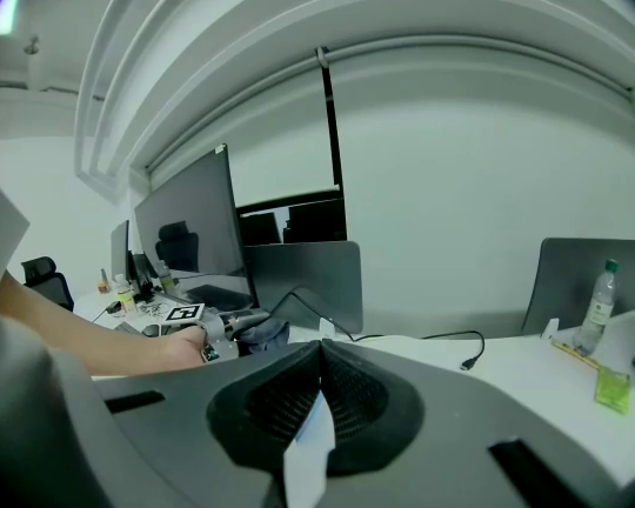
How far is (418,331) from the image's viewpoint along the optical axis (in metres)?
0.603

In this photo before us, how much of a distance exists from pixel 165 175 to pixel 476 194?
1.905 m

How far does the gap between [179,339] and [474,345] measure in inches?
22.86

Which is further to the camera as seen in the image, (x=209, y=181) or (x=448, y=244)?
(x=448, y=244)

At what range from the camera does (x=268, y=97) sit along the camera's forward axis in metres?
0.647

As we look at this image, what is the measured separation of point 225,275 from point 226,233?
95mm

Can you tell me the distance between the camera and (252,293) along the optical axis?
0.340 m

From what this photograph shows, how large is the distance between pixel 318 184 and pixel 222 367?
2.179 feet

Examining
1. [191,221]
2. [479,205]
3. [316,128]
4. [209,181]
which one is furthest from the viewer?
[316,128]

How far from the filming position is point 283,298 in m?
0.468

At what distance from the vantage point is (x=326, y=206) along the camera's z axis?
66.1cm

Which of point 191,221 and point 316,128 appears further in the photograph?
point 316,128

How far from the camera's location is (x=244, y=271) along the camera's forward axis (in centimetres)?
32.6

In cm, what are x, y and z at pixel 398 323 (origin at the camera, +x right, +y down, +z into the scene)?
(31.2, 27.5, 63.1)

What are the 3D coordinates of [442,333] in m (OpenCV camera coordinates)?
(0.475, 0.306, 0.560)

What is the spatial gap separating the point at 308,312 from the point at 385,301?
1.103 ft

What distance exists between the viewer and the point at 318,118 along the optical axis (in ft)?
1.938

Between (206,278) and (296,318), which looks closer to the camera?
(206,278)

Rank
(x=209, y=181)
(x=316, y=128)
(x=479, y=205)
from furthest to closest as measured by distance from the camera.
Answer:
1. (x=316, y=128)
2. (x=479, y=205)
3. (x=209, y=181)

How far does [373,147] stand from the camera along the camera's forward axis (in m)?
0.540

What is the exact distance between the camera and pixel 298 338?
17.76 inches

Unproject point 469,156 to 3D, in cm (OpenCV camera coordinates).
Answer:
(48.7, -31.3, 41.8)

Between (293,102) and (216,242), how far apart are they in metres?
0.680
